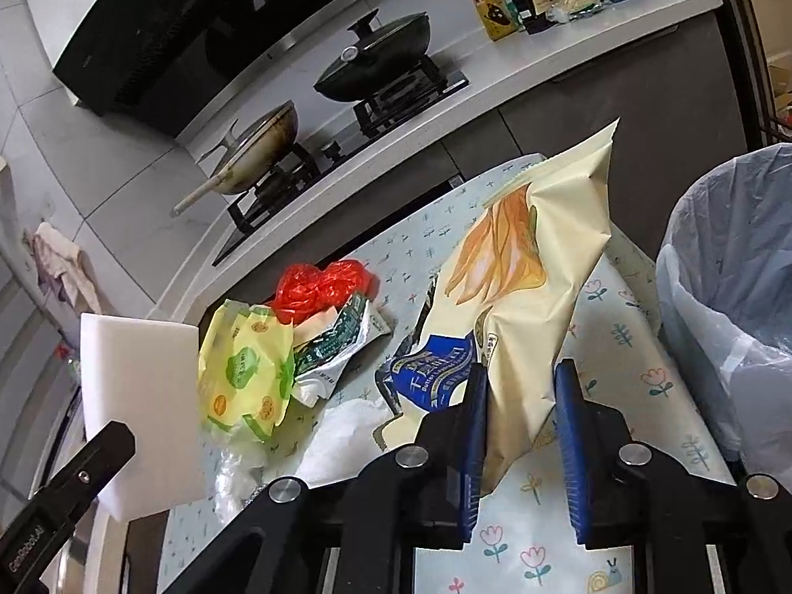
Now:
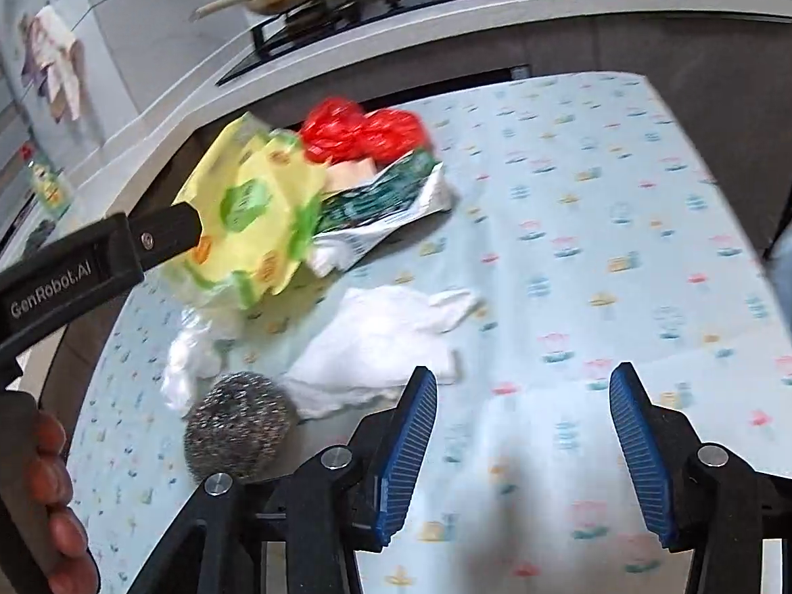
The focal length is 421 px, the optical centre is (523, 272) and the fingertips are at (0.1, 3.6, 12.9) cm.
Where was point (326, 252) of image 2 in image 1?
[308, 387]
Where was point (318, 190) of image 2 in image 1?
[291, 344]
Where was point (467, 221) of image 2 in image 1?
[403, 337]
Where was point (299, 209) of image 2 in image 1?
[281, 362]
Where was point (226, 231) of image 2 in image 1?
[234, 389]
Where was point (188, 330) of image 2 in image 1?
[226, 465]
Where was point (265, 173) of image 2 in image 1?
[251, 341]
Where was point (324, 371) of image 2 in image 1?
[314, 471]
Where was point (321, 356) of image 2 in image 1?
[311, 462]
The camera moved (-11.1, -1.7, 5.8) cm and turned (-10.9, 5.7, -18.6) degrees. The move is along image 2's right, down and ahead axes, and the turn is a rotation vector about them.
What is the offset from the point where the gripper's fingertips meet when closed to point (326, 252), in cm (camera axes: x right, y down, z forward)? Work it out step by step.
Match in image 1: (308, 387)
Lens distortion: too large to triangulate
Depth by eye ~ 28.1 cm
Right of the camera ~ -14.3 cm
Down from the camera ~ -1.5 cm
Offset = (right, down, depth) - fingertips = (-14.3, -1.5, 28.1) - (0.1, 3.6, 12.9) = (-14.4, -5.1, 15.2) cm
If I closed now, would that point be between the fingertips? no
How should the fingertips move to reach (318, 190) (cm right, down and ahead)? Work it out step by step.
Match in image 1: (291, 344)
Lens distortion: too large to triangulate
Depth by eye ~ 28.5 cm
Right of the camera ~ -15.4 cm
Down from the camera ~ -6.2 cm
Offset = (right, down, depth) - fingertips = (-15.4, -6.2, 28.5) - (0.1, 3.6, 12.9) = (-15.5, -9.8, 15.6) cm
If I closed now, would that point be between the fingertips? no
